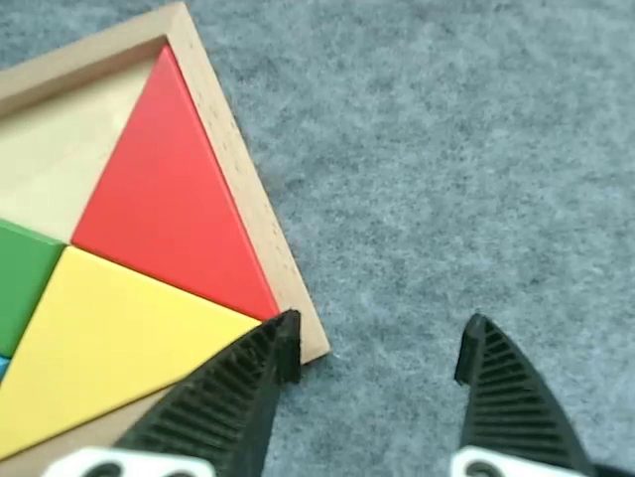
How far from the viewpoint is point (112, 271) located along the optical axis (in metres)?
0.13

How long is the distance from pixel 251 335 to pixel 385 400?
54 mm

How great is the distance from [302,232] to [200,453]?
78 millimetres

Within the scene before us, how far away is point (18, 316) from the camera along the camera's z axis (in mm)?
130

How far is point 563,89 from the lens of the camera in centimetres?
15.1

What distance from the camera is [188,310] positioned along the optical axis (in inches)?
5.12

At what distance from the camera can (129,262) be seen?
133mm

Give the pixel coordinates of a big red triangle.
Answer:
(170, 190)

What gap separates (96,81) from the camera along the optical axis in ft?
0.48

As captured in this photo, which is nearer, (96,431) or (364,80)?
(96,431)

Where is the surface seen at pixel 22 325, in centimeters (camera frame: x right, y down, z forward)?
(-8.9, 2.5, 13.0)

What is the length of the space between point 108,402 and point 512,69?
0.16 meters

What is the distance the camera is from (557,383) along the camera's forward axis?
13.6 centimetres

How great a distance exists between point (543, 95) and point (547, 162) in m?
0.02

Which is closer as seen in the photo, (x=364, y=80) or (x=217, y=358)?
(x=217, y=358)

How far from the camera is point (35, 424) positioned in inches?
4.93

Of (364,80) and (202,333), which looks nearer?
(202,333)

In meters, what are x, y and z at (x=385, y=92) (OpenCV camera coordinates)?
(0.019, -0.049, 0.151)
